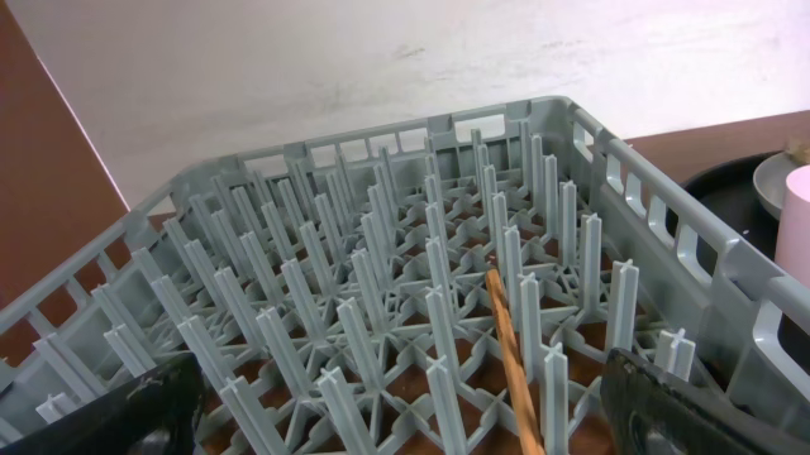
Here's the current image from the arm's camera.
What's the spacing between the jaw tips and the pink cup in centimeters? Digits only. 30.4
